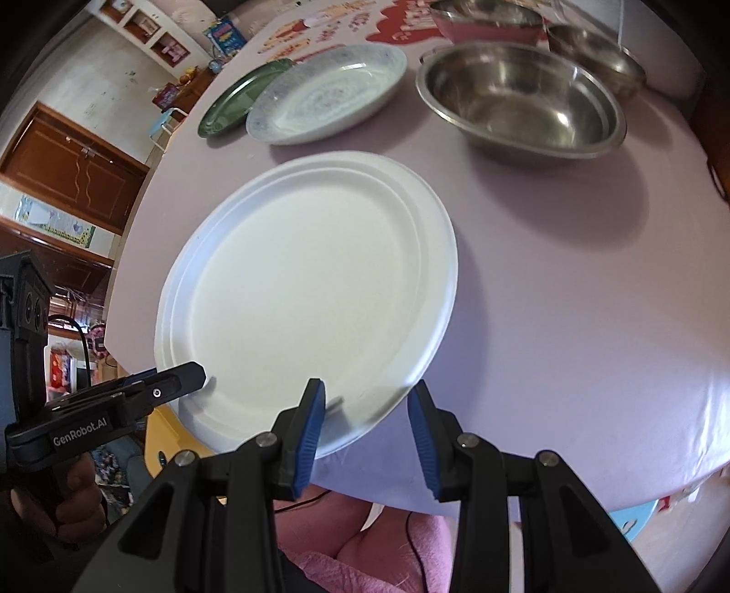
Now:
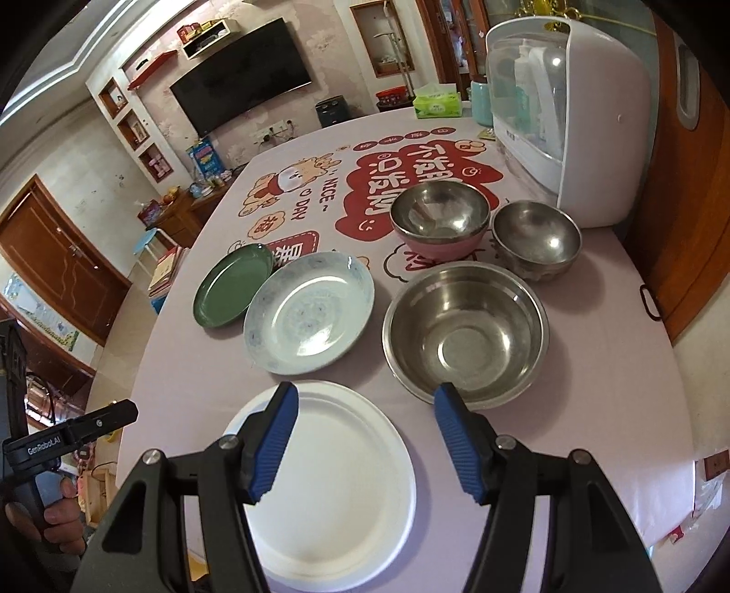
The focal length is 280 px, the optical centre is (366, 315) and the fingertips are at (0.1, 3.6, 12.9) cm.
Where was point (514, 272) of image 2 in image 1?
[575, 63]
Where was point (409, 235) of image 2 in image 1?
[452, 20]
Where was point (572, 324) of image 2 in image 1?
[641, 148]
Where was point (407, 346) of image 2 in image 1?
[450, 100]
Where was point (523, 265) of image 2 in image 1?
[584, 64]
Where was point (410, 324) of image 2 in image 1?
[453, 82]
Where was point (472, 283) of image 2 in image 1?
[526, 65]
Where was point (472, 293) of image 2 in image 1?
[526, 77]
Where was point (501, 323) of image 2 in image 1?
[561, 109]
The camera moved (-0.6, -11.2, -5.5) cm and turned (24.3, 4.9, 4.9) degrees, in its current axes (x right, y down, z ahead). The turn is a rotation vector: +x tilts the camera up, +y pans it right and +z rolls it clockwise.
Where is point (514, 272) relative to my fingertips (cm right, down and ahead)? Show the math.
Same point in image 1: (575, 63)
Lens distortion: too large to triangulate
Depth: about 27.8 cm
Right of the camera: about 16.4 cm
Down from the camera: about -4.8 cm
From the fingertips = (right, down, depth) - fingertips = (16.4, -4.8, 27.8) - (0.1, 3.6, 12.9) = (16.3, -8.4, 14.9) cm
Would closing now pinch that exact spot? no
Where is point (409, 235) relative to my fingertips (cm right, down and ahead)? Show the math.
Same point in image 1: (452, 20)
Lens distortion: too large to triangulate
Depth: about 29.3 cm
Right of the camera: about 4.7 cm
Down from the camera: about -8.7 cm
From the fingertips = (right, down, depth) - fingertips = (4.7, -8.7, 29.3) - (0.1, 3.6, 12.9) = (4.6, -12.3, 16.4) cm
Would closing now pinch that exact spot? no
